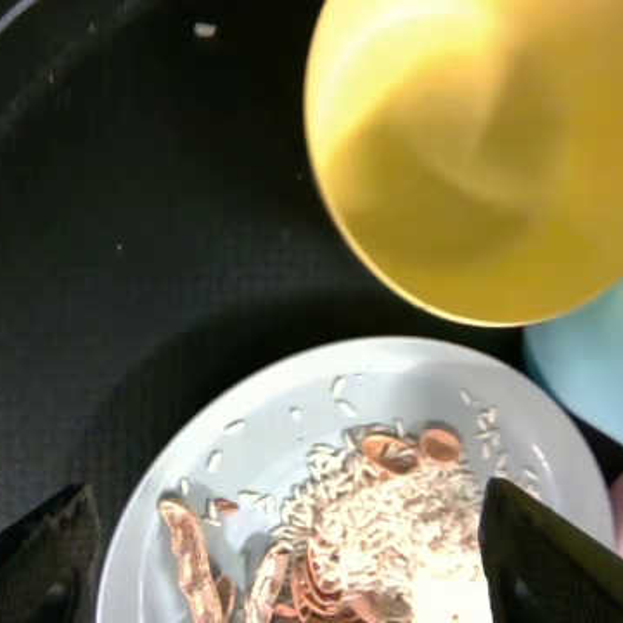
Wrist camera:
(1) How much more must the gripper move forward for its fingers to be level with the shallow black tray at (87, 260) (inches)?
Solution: Approximately 4.0 in.
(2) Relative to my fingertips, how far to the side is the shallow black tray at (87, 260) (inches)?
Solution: 2.7 in to the left to line up with the shallow black tray at (87, 260).
